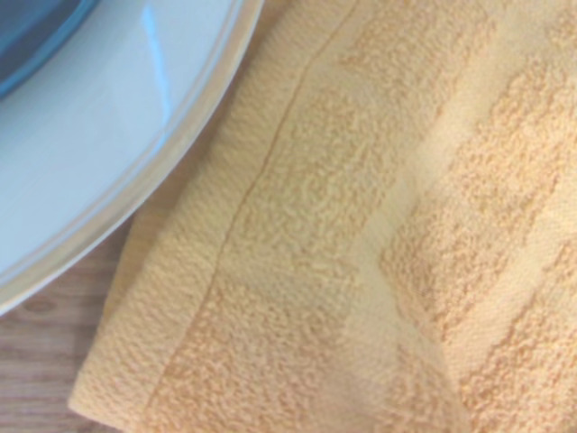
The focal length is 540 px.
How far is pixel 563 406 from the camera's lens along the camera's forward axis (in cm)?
15.7

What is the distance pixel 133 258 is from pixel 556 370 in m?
0.122

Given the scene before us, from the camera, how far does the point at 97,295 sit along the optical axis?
129 mm

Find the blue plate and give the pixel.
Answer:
[26, 36]

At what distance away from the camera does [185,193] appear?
0.426 ft

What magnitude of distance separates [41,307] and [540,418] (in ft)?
0.447

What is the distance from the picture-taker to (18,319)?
12.4cm

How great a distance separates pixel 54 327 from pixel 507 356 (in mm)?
119

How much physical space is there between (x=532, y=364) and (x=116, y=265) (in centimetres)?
11.7

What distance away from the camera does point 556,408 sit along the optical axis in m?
0.157

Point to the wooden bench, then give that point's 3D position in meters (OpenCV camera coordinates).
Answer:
[36,378], at (-0.059, 0.036, 0.124)

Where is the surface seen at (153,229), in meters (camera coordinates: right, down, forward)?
(-0.034, 0.002, 0.127)

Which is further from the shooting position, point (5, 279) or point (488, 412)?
point (488, 412)

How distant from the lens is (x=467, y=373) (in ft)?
0.488

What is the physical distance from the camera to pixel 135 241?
4.99 inches

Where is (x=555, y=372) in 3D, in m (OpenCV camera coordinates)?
(0.075, 0.044, 0.157)

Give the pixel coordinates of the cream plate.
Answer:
(98, 154)

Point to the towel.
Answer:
(378, 234)

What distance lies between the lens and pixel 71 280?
0.127m
